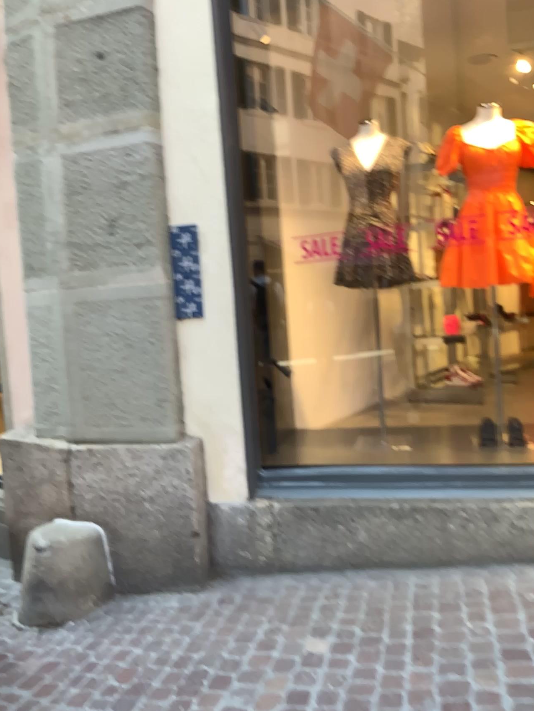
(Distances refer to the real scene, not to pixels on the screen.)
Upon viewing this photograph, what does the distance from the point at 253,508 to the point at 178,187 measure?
1.60 m

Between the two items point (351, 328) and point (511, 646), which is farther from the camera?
point (351, 328)

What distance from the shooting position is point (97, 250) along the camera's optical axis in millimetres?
3262

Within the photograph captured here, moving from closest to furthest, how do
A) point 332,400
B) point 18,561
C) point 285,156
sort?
point 18,561, point 285,156, point 332,400

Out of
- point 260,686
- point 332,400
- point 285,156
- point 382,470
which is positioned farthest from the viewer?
point 332,400

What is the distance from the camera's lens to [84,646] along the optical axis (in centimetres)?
282

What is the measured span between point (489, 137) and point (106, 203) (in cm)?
192

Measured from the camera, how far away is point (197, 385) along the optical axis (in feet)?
11.0

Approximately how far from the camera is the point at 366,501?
319cm

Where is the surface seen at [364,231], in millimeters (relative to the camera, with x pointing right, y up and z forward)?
(507, 649, 3526)

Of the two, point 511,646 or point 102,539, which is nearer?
point 511,646

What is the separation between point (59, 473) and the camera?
3.45 m

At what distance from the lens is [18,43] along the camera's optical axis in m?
3.33

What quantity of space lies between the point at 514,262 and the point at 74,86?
7.57 feet

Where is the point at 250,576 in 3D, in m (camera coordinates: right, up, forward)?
(-0.08, -1.08, 3.28)

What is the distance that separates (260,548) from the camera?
332 cm

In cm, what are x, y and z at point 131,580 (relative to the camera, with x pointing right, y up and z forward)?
(-67, -112, 334)

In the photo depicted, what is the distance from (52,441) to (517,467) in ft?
7.55

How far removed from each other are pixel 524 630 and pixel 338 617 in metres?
0.71

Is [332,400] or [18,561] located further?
[332,400]

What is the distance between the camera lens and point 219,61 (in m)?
3.18

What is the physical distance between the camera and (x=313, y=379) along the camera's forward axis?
4.58 meters

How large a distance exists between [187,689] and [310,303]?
2654mm
